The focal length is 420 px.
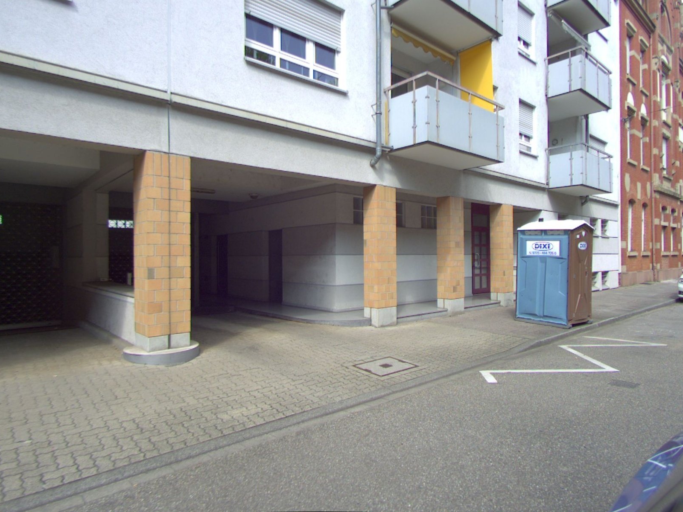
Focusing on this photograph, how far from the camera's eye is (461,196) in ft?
34.8

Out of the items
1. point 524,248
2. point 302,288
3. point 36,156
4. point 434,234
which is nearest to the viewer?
point 36,156

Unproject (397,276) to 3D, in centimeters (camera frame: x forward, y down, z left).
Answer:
(896, 42, -116)

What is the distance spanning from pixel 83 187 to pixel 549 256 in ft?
33.3

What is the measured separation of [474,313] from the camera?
10.5 m

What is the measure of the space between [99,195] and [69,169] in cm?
148

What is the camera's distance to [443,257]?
10.5 meters

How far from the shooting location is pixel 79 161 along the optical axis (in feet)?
24.6

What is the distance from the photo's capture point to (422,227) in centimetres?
1171

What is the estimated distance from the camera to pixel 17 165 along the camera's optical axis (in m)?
7.27

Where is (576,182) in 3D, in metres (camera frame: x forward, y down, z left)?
(13.38, -2.17, -7.24)

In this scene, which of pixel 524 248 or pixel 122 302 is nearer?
pixel 122 302

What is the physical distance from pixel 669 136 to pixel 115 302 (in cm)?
2969

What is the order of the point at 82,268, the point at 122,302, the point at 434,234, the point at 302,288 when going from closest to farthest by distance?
1. the point at 122,302
2. the point at 82,268
3. the point at 302,288
4. the point at 434,234

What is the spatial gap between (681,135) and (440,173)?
2415 cm

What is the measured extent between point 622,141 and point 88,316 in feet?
69.6

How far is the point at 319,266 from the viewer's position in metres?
10.1

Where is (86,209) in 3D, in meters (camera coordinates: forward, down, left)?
(8.97, -0.97, 5.56)

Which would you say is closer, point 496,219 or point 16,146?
point 16,146

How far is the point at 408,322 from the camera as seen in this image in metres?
9.20

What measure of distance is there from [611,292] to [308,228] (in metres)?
12.5

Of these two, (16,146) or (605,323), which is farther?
(605,323)

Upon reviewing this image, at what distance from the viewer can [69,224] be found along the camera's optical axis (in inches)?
397
